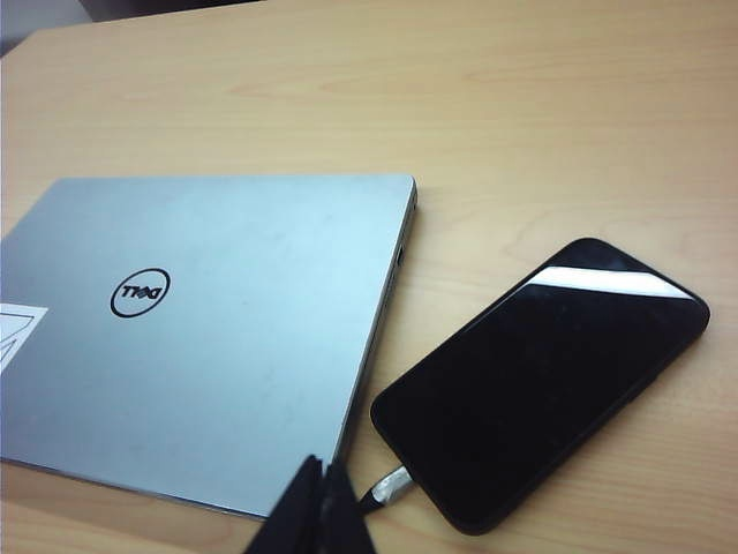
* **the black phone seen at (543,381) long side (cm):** 16
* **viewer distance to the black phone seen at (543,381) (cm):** 25
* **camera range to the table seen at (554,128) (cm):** 39
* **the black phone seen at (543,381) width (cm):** 8
